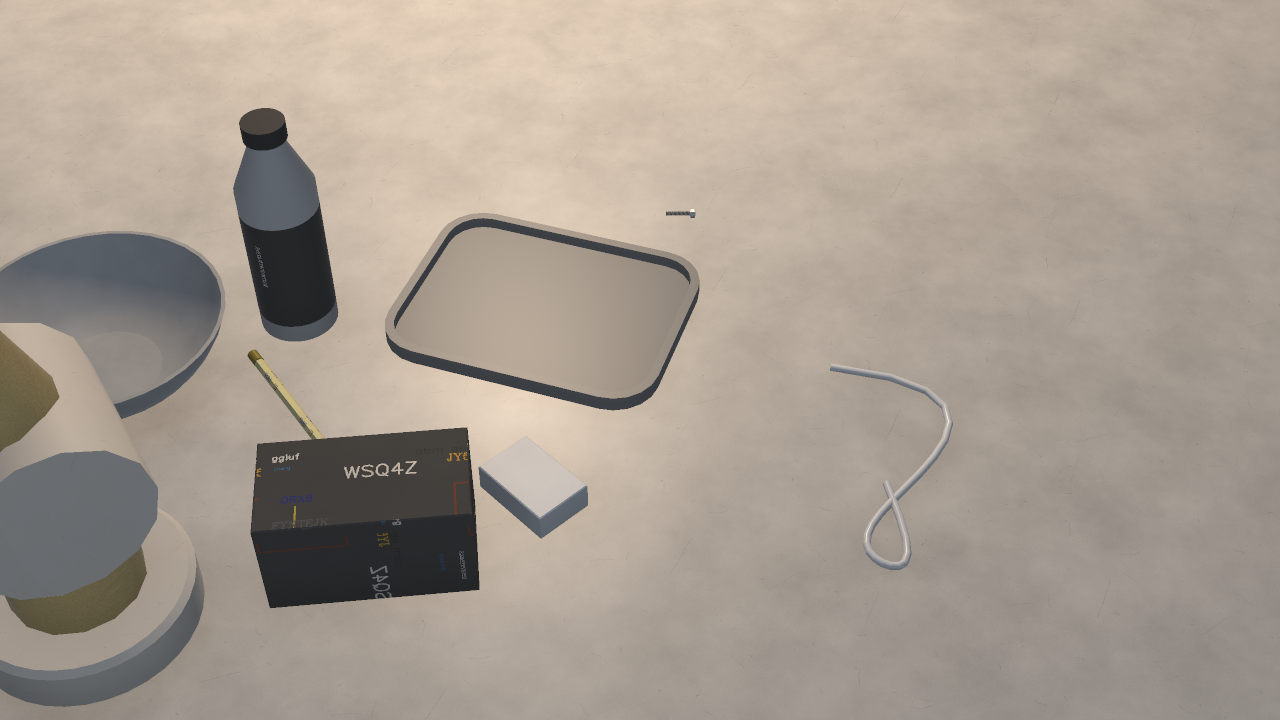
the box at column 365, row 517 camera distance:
0.941 metres
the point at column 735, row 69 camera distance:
1.406 metres
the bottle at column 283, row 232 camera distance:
1.083 metres
